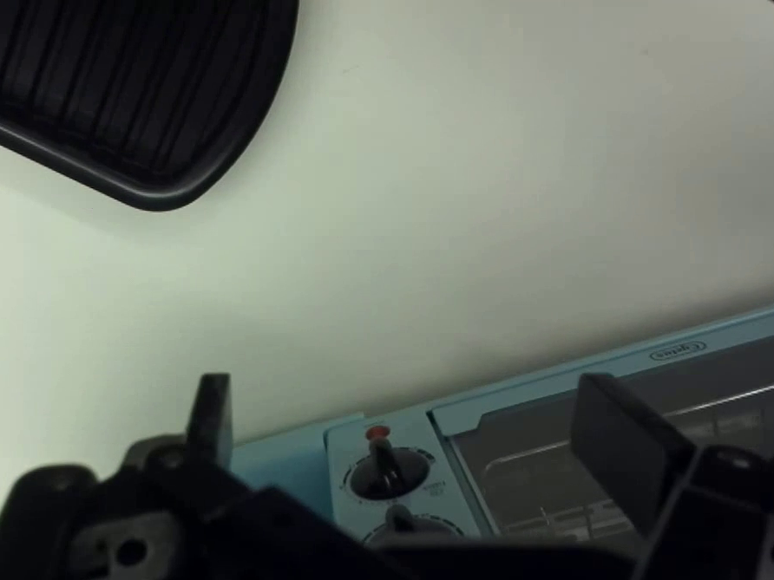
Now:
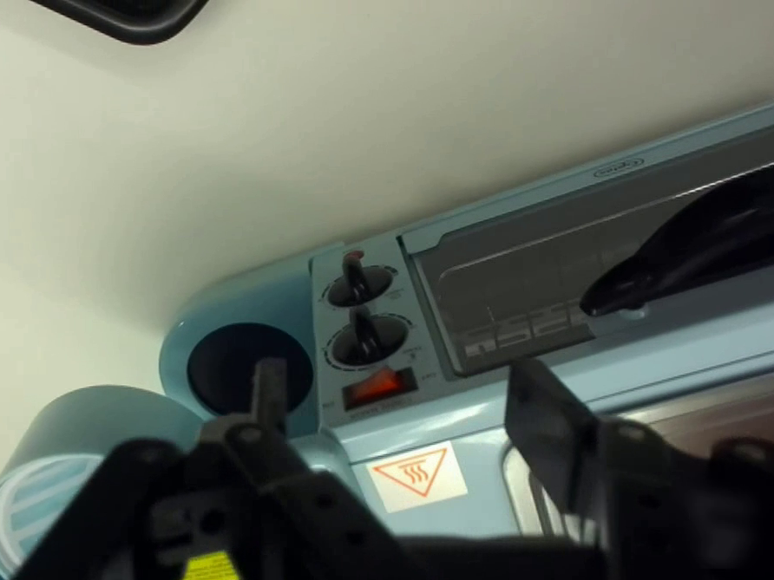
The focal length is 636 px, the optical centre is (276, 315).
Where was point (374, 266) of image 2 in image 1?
[404, 448]
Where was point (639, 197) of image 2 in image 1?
[704, 380]
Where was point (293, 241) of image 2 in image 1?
[307, 413]
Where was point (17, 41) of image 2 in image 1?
[19, 198]
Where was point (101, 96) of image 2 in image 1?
[104, 256]
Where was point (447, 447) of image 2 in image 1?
out of view
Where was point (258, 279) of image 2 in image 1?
[267, 458]
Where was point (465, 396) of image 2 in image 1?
out of view
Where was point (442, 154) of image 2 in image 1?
[470, 324]
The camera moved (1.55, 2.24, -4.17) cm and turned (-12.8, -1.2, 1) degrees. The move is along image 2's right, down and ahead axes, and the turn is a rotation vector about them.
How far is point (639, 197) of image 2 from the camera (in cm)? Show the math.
Match in image 1: (704, 380)
Lens distortion: small
Without the rotation = (704, 380) rotated by (12.8, 1.2, -1) degrees = (725, 229)
Shift in x = 725 - 639 = 86 px
Pixels from centre = 725 - 276 = 449 px
Depth = (focal length * move right - pixels from centre * move ahead) / shift = (636 * 1.55 - 449 * (-4.17)) / 86 = (985.8 - (-1872.33)) / 86 = 2858.13 / 86 = 33.2 cm
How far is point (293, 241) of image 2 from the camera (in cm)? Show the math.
Match in image 1: (307, 413)
Lens distortion: small
Without the rotation = (307, 413) rotated by (12.8, 1.2, -1) degrees = (321, 269)
Shift in x = 321 - 293 = 28 px
Pixels from centre = 321 - 276 = 45 px
Depth = (focal length * move right - pixels from centre * move ahead) / shift = (636 * 1.55 - 45 * (-4.17)) / 28 = (985.8 - (-187.65)) / 28 = 1173.45 / 28 = 41.9 cm
